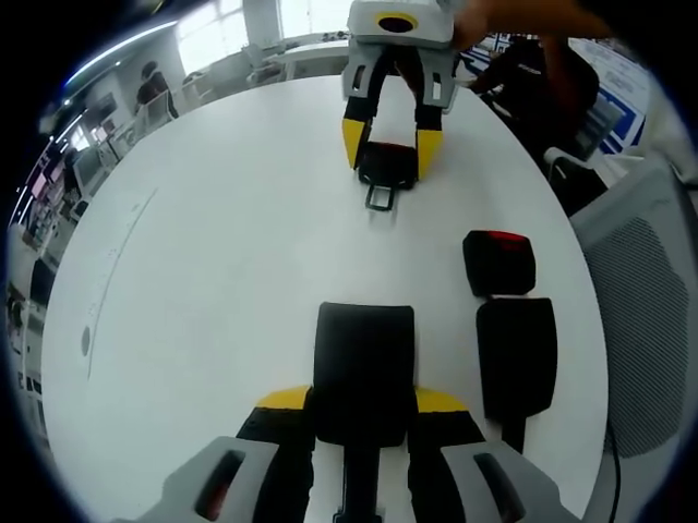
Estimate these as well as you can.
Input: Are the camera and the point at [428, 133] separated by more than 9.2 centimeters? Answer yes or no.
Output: Yes.
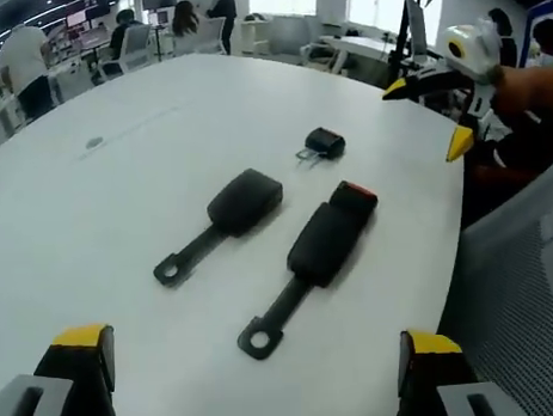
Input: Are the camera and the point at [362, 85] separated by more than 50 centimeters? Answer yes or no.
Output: Yes.
